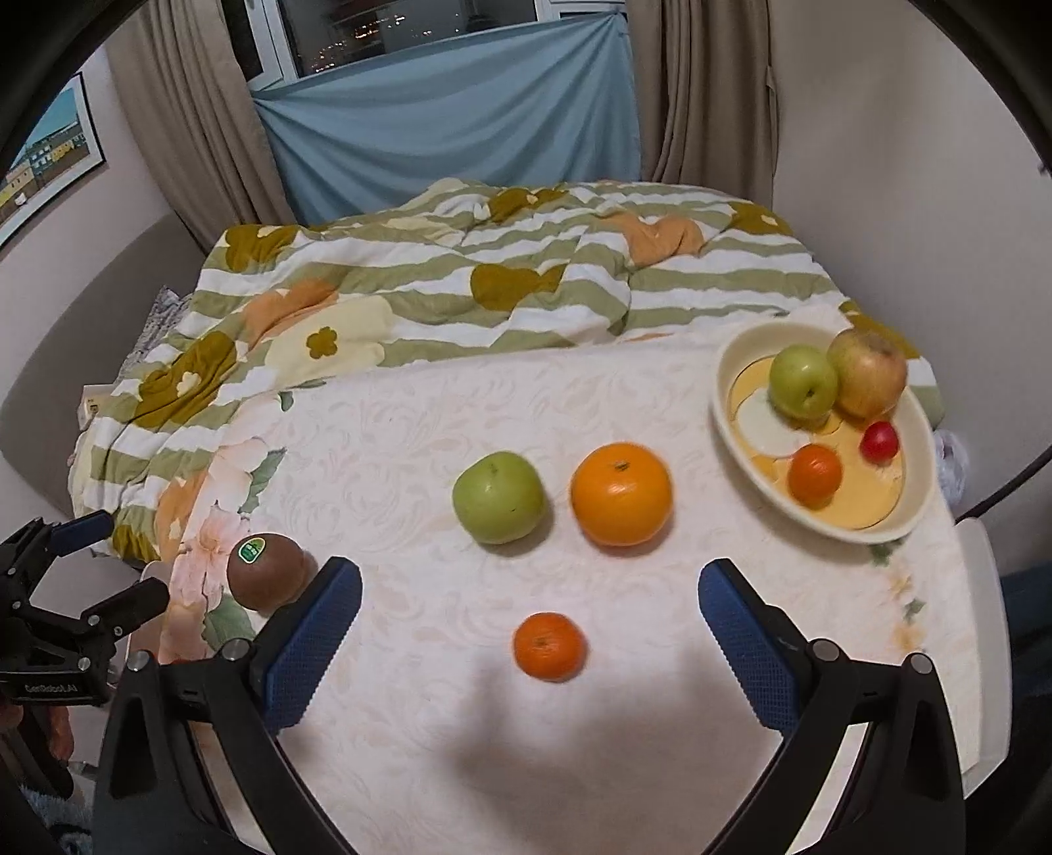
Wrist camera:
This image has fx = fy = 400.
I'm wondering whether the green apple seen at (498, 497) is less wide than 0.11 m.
Yes.
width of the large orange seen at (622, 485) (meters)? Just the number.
0.055
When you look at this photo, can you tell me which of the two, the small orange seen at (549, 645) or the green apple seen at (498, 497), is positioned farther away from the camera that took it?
green apple
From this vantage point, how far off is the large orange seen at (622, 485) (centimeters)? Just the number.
20.1
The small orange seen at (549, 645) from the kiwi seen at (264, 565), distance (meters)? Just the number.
0.182
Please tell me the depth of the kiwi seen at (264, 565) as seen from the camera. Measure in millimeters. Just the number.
209
